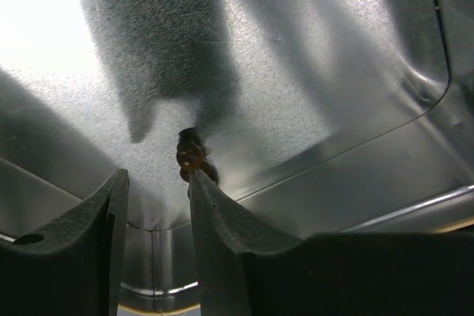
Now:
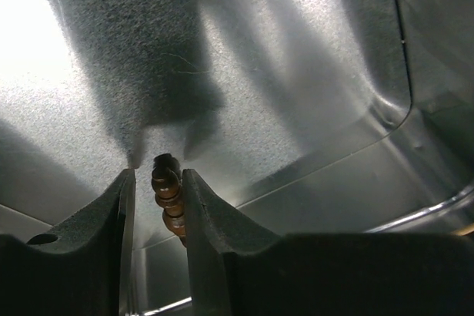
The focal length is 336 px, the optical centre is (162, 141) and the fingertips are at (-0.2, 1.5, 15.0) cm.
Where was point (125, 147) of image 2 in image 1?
[151, 120]
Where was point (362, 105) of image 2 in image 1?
[394, 79]
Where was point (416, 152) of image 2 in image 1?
[456, 129]
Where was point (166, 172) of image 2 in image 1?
[191, 145]
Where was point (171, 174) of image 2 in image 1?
[196, 148]
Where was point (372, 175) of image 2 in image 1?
[406, 155]
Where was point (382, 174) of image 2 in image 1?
[418, 154]
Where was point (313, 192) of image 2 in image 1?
[343, 172]
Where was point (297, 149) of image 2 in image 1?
[324, 126]
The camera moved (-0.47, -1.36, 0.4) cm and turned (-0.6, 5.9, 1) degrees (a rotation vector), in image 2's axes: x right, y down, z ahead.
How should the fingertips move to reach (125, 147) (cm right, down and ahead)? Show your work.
Same point in image 1: (151, 120)
Lens distortion: small
With the camera's turn undone = (151, 120) rotated by (0.6, -5.9, -1) degrees = (116, 117)
Disparity in y = 117 - 147 = -30 px
Pixels from centre = 117 - 141 = -24 px
Depth = (focal length * move down - pixels from centre * move ahead) / disparity = (336 * (-1.36) - (-24) * 0.4) / (-30) = (-456.96 - (-9.6)) / (-30) = -447.36 / (-30) = 14.9 cm
Right of the camera = (x - centre x) * depth / focal length = (125 - 162) * 14.9 / 336 = -1.6 cm
Down from the camera = (y - centre y) * depth / focal length = (147 - 141) * 14.9 / 336 = 0.3 cm
From the fingertips = (right, down, depth) - fingertips = (-1.6, 0.3, 14.9) - (-0.2, 1.5, 15.0) = (-1.4, -1.2, -0.1) cm
Is that point where the fingertips would close? maybe
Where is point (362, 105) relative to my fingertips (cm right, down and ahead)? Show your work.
Same point in image 1: (394, 79)
Lens distortion: small
With the camera's turn undone = (394, 79) rotated by (0.6, -5.9, -1) degrees = (345, 76)
Disparity in y = 76 - 105 = -29 px
Pixels from centre = 76 - 141 = -65 px
Depth = (focal length * move down - pixels from centre * move ahead) / disparity = (336 * (-1.36) - (-65) * 0.4) / (-29) = (-456.96 - (-26)) / (-29) = -430.96 / (-29) = 14.9 cm
Right of the camera = (x - centre x) * depth / focal length = (362 - 162) * 14.9 / 336 = 8.9 cm
Down from the camera = (y - centre y) * depth / focal length = (105 - 141) * 14.9 / 336 = -1.6 cm
From the fingertips = (right, down, depth) - fingertips = (8.9, -1.6, 14.9) - (-0.2, 1.5, 15.0) = (9.1, -3.1, -0.1) cm
Is that point where the fingertips would close? no
